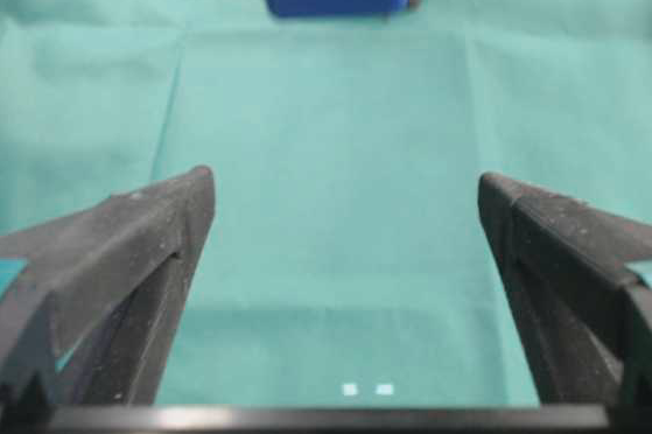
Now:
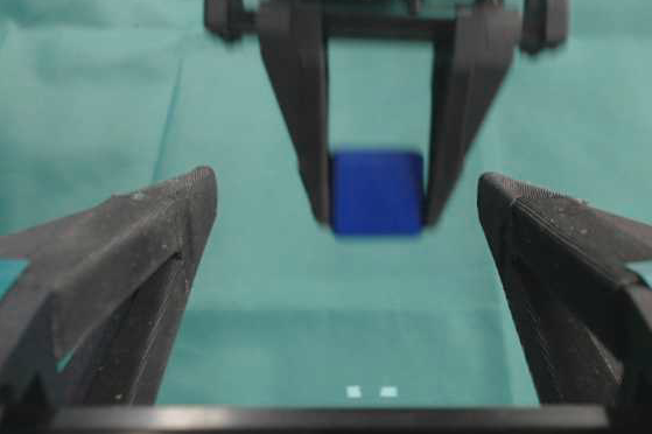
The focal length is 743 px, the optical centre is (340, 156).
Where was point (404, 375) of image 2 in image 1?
[400, 372]
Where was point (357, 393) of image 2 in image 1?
[354, 391]
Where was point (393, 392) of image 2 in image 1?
[389, 390]
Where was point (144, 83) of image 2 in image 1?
[142, 81]
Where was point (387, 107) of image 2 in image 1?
[385, 107]
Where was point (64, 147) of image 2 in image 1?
[63, 145]
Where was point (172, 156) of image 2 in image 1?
[170, 155]
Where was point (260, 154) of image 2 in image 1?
[259, 153]
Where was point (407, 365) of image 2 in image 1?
[404, 363]
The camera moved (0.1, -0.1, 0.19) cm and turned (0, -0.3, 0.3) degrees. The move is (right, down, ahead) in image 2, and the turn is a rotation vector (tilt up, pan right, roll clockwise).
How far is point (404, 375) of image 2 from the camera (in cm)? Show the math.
Same point in image 1: (400, 372)
Lens distortion: small
Corrected for the turn = (400, 372) rotated by (0, 0.3, -0.3) degrees = (405, 372)
Shift in y = 372 - 375 = -3 px, too small to triangulate
Depth ≈ 43.8 cm
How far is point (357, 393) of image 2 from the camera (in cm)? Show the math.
Same point in image 1: (354, 391)
Lens distortion: small
Corrected for the turn = (354, 391) rotated by (0, 0.3, -0.3) degrees = (359, 391)
Shift in x = 359 - 357 = 2 px, too small to triangulate
Depth ≈ 43.1 cm
